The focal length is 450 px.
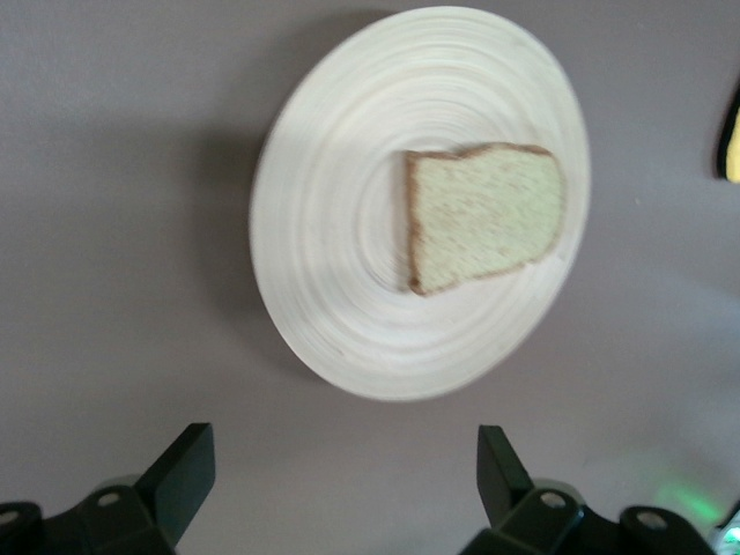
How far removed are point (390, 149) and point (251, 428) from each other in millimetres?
257

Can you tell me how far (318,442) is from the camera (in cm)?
41.7

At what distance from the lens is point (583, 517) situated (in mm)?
101

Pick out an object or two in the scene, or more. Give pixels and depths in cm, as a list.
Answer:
- bread (487,216): 38.0 cm
- plate (337,243): 34.5 cm

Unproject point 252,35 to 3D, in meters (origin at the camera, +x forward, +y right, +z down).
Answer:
(0.292, -0.079, -0.162)

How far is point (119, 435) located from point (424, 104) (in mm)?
337

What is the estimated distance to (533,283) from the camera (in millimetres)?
428

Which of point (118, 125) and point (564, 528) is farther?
point (118, 125)

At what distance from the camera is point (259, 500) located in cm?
40.5

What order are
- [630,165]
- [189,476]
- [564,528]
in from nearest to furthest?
[564,528], [189,476], [630,165]

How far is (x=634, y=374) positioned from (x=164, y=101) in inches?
25.85

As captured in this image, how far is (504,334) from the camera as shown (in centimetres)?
43.3

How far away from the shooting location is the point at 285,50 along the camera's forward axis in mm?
305

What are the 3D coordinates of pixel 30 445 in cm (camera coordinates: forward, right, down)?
(30.4, -23.5, 11.2)

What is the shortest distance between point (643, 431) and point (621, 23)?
58.2 centimetres

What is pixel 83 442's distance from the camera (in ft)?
1.048

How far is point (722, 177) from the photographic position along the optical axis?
578 mm

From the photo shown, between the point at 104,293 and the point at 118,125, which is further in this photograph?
the point at 104,293
